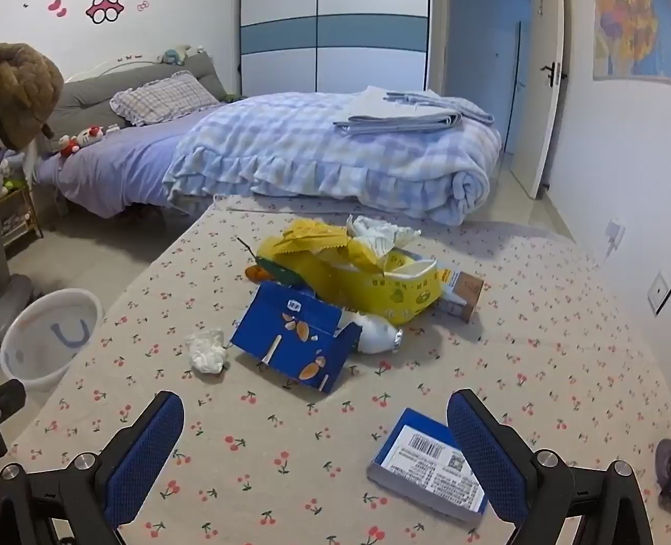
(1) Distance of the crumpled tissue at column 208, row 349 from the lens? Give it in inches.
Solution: 10.5 inches
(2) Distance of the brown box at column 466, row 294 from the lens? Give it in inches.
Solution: 12.2 inches
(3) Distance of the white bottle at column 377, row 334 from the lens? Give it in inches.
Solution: 11.1 inches
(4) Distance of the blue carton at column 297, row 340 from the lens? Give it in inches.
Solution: 10.4 inches
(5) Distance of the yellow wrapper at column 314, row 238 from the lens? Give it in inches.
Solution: 10.7 inches
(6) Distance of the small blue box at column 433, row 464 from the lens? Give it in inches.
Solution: 7.1 inches
